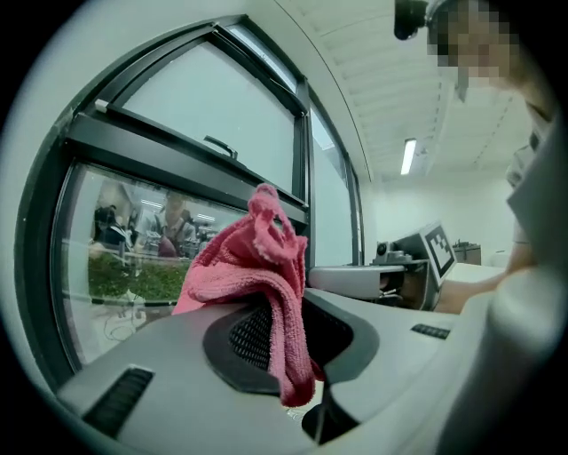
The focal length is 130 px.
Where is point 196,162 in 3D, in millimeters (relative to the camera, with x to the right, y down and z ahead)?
(-214, -151, 270)

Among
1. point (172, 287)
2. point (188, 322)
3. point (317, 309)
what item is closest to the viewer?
point (188, 322)

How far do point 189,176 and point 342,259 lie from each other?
147.8 centimetres

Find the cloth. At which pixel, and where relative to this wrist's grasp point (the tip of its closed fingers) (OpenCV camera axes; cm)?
(261,267), offset (-2.5, -2.5, -2.2)

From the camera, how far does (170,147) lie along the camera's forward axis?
223 millimetres

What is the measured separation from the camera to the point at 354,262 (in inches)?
80.53

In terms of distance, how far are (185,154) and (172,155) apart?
0.113 ft

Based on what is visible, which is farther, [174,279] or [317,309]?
[174,279]

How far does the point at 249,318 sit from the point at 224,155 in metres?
0.389

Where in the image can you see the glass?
(132, 258)

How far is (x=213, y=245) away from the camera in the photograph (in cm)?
9.3

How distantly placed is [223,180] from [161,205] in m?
0.192

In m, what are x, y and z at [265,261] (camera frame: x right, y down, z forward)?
(-0.013, 0.024, 0.086)

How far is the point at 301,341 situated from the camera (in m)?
0.077

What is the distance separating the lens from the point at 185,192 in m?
0.310

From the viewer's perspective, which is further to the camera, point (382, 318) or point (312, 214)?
point (312, 214)

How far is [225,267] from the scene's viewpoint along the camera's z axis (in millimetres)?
86

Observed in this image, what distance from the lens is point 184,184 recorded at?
0.876 ft

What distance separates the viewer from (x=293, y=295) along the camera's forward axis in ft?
0.278
